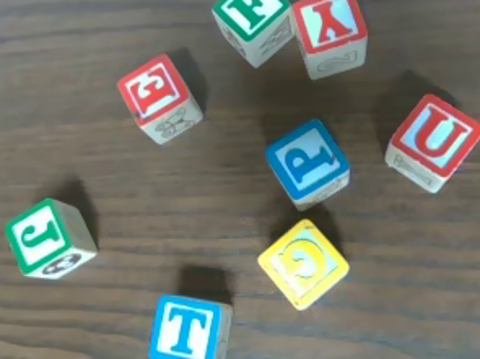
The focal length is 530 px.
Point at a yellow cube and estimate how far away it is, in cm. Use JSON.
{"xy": [305, 267], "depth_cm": 23.3}
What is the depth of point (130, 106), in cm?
26.6
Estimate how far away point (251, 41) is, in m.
0.262
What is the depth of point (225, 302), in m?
0.268
